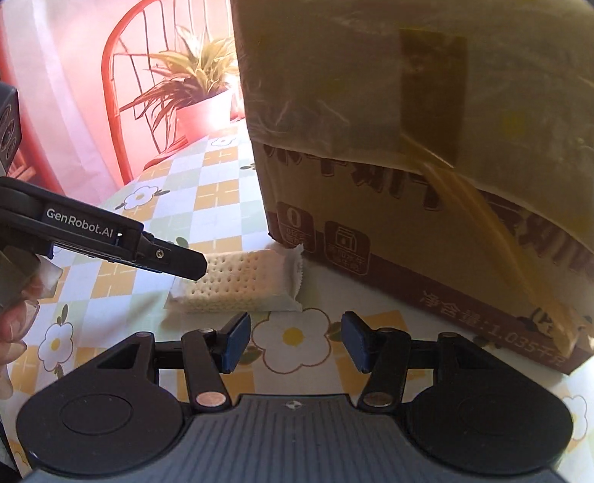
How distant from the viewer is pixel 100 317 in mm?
208

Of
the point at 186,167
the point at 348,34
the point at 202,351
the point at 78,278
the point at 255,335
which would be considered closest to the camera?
the point at 202,351

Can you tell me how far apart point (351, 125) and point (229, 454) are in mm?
139

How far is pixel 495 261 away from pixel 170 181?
1.267ft

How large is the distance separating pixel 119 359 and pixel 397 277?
0.16 metres

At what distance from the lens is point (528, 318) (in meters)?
0.12

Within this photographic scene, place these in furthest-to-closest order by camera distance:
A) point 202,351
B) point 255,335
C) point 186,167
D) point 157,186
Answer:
point 186,167, point 157,186, point 255,335, point 202,351

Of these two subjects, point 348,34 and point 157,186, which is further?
point 157,186

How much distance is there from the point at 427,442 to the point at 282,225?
19.8 centimetres

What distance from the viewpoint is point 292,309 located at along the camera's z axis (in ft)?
0.66

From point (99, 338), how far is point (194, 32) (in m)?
0.52

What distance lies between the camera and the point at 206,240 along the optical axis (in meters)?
0.27

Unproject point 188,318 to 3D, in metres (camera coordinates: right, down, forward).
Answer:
(-0.084, 0.059, 0.204)

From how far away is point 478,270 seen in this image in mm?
135

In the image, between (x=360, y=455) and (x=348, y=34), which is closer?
(x=360, y=455)

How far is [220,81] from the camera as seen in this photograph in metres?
0.50

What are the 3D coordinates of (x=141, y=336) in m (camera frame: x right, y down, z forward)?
(-0.050, 0.031, 0.079)

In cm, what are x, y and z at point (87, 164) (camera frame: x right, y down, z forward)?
(-33.5, -12.7, 35.5)

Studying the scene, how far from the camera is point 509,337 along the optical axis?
141 millimetres

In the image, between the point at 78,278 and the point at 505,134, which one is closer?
the point at 505,134

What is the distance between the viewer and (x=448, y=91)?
0.301 ft

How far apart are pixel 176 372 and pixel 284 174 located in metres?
0.16

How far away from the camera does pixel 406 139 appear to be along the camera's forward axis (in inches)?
4.65
